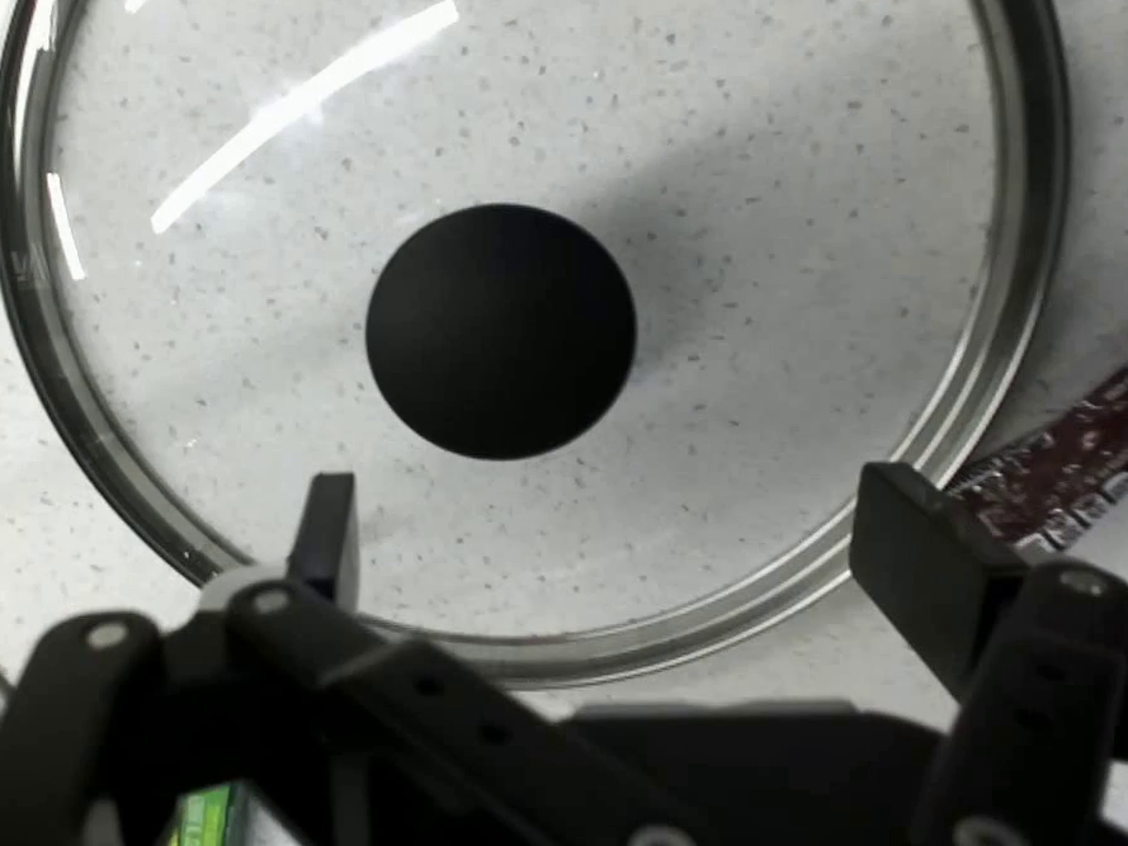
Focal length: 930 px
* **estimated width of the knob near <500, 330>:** 57 millimeters
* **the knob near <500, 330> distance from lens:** 196 millimeters
